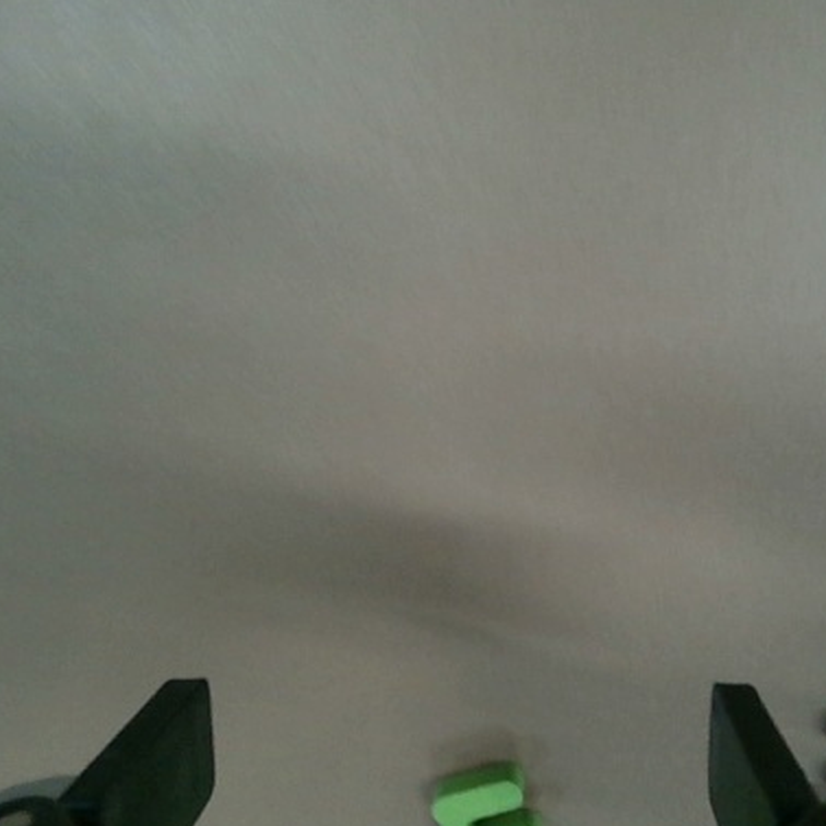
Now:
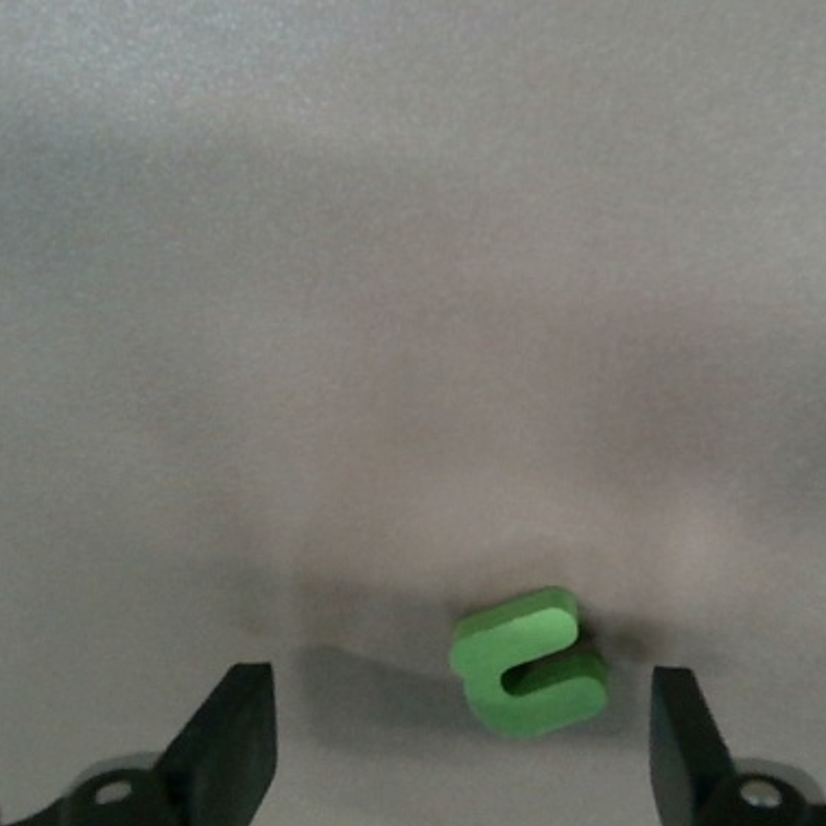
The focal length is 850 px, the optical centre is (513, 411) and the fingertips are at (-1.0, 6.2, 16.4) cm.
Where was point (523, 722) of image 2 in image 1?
out of view
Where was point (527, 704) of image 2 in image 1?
out of view
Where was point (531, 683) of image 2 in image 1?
out of view
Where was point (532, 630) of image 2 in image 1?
[491, 794]
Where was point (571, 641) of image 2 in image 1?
[518, 804]
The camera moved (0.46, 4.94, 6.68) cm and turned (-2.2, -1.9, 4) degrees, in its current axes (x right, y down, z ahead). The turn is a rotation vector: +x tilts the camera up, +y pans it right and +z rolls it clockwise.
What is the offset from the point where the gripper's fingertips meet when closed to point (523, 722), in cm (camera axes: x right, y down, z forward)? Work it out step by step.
In image 1: out of view, so can't triangulate
Depth: about 15.2 cm
Right of the camera = (x - centre x) * depth / focal length = (523 - 513) * 15.2 / 850 = 0.2 cm
Down from the camera = (y - centre y) * depth / focal length = (722 - 411) * 15.2 / 850 = 5.6 cm
Offset = (right, down, depth) - fingertips = (0.2, 5.6, 15.2) - (-1.0, 6.2, 16.4) = (1.2, -0.6, -1.2) cm
Between the fingers? yes
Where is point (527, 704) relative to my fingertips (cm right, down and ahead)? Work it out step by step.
In image 1: out of view, so can't triangulate
Depth: about 15.2 cm
Right of the camera = (x - centre x) * depth / focal length = (527 - 513) * 15.2 / 850 = 0.3 cm
Down from the camera = (y - centre y) * depth / focal length = (704 - 411) * 15.2 / 850 = 5.2 cm
Offset = (right, down, depth) - fingertips = (0.3, 5.2, 15.2) - (-1.0, 6.2, 16.4) = (1.3, -1.0, -1.2) cm
Between the fingers? maybe
